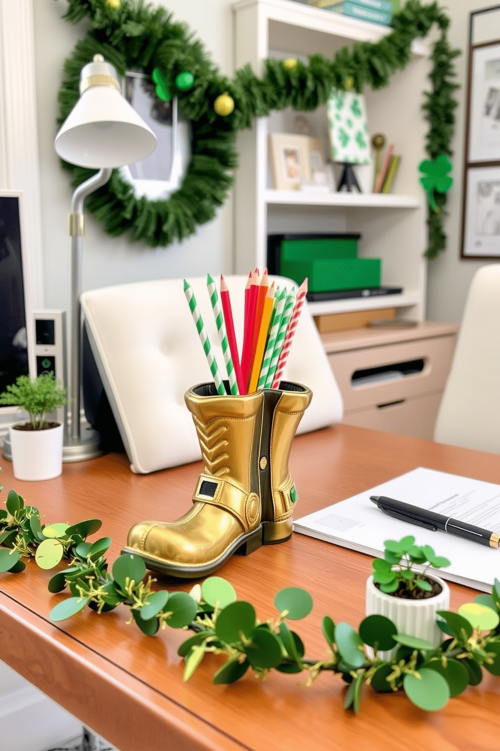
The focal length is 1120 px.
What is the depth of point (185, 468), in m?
1.14
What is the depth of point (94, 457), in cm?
118.1
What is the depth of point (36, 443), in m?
1.08
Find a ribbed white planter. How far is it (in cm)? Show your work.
Location: (409, 612)
Endpoints: (366, 604), (447, 609)
Size in pixels = sqrt((447 - 366)^2 + (609 - 604)^2) = 81 px
Physical size ≈ 5.2 cm
Depth = focal length * physical size / size in pixels = 1120 * 5.2 / 81 = 71.9 cm
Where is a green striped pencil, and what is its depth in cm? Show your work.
Location: (222, 334)
Endpoints: (208, 274), (235, 394)
Size in pixels = sqrt((235 - 208)^2 + (394 - 274)^2) = 123 px
Physical size ≈ 9.8 cm
Depth = focal length * physical size / size in pixels = 1120 * 9.8 / 123 = 89.2 cm
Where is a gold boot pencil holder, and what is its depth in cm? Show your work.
Location: (231, 483)
Endpoints: (178, 576), (286, 382)
Size in pixels = sqrt((286 - 178)^2 + (576 - 382)^2) = 222 px
Physical size ≈ 17.3 cm
Depth = focal length * physical size / size in pixels = 1120 * 17.3 / 222 = 87.3 cm
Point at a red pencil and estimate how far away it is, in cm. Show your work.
Location: (249, 329)
Endpoints: (243, 392), (255, 270)
Size in pixels = sqrt((255 - 243)^2 + (392 - 270)^2) = 123 px
Physical size ≈ 9.9 cm
Depth = focal length * physical size / size in pixels = 1120 * 9.9 / 123 = 90.1 cm
